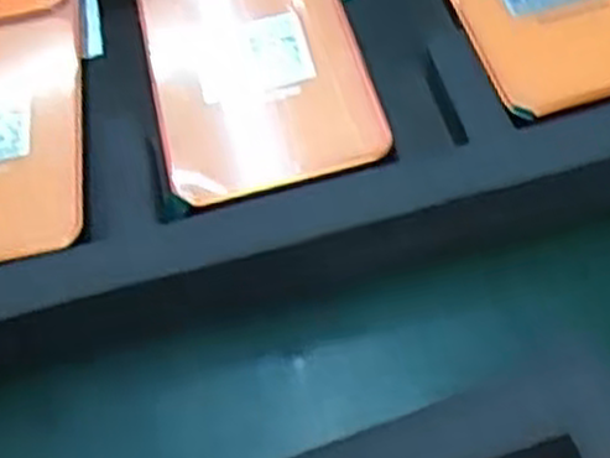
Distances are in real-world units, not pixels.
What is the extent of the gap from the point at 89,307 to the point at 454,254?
4.52 inches

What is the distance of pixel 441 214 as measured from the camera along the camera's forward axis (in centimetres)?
29.9

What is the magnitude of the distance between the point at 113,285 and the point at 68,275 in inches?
0.59

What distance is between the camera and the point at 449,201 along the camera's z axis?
29.6 cm

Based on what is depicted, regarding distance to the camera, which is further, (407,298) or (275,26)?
(275,26)

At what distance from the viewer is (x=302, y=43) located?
36.0cm

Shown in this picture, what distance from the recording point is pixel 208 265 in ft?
0.98

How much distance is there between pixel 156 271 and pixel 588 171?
0.13 metres

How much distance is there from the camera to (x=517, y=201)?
0.30 meters

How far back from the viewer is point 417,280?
1.030 ft

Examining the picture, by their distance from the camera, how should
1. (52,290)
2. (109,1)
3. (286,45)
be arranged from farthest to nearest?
(109,1)
(286,45)
(52,290)

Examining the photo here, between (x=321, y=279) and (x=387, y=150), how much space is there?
0.05 metres

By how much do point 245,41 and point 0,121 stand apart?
0.09 meters

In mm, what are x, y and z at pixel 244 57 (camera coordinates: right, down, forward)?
(-23, -64, 366)

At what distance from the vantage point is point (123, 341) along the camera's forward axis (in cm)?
30.8

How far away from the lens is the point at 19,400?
0.31m

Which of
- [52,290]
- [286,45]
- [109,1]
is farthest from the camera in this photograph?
[109,1]

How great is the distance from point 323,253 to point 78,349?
81 millimetres

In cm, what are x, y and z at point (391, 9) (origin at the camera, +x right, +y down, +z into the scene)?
(3.4, -8.6, 38.0)

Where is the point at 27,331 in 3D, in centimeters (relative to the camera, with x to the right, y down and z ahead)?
(-8.3, 3.0, 29.7)

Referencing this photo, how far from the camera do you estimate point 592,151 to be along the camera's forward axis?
299mm

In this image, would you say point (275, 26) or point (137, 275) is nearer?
point (137, 275)

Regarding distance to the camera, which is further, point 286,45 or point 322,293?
point 286,45
